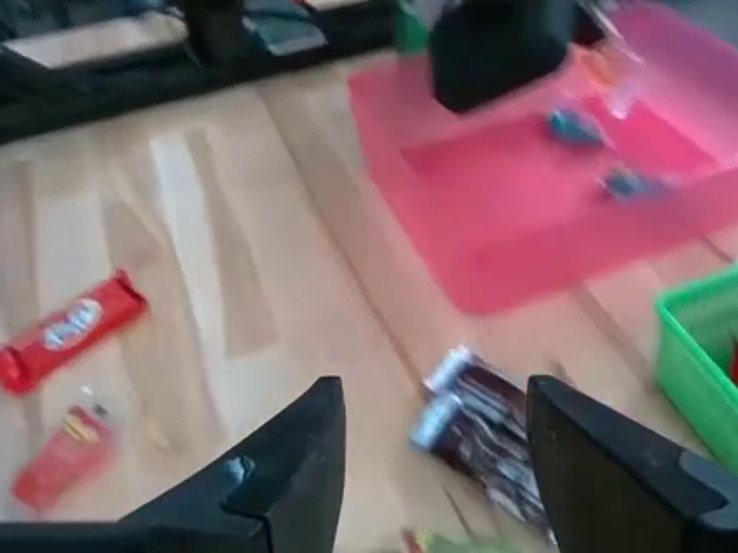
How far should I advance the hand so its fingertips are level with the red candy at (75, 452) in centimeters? Approximately 13.5 cm.
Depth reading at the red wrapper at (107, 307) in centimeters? Approximately 32.7 cm.
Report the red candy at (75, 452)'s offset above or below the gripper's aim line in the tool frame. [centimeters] Down 10.4 cm.
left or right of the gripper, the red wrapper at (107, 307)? Left.
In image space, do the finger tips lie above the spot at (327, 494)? Yes.
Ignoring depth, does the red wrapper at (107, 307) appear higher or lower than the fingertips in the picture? Higher.
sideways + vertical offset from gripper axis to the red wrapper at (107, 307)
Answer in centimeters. Left 17.9 cm, down 5.8 cm.
